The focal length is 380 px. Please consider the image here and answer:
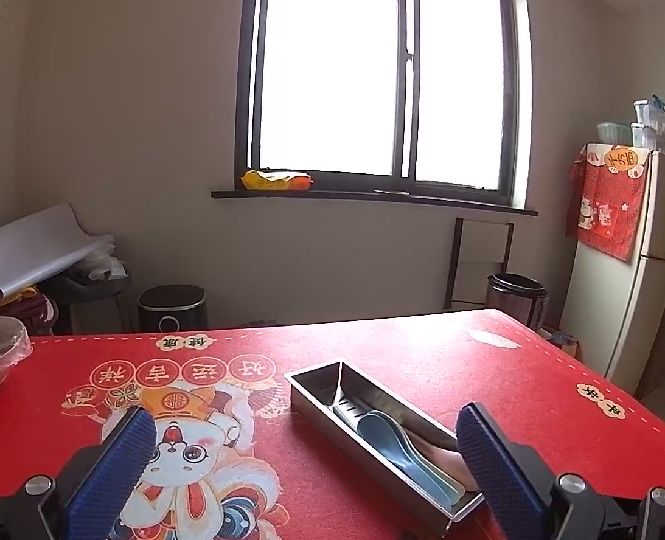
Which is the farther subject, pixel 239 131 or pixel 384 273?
pixel 384 273

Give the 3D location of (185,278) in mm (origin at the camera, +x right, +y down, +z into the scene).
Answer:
(-538, 25, 1307)

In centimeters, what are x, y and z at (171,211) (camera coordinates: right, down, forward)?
(-56.9, -21.5, 123.9)

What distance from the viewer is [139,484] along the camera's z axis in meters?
0.297

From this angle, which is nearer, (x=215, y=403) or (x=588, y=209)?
(x=215, y=403)

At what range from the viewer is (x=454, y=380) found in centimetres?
55.0

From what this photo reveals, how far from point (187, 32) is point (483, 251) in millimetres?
1587

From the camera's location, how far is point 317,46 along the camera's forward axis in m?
1.361

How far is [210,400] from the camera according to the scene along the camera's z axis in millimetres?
457

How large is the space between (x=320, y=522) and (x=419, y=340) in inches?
17.37

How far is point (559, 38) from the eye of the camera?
5.078 feet

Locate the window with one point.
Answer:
(386, 72)

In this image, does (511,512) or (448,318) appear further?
(448,318)

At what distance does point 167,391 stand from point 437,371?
1.365 feet

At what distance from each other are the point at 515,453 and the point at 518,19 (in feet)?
7.537

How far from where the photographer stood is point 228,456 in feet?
1.190

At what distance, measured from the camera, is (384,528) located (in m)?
0.284

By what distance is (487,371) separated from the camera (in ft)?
1.903
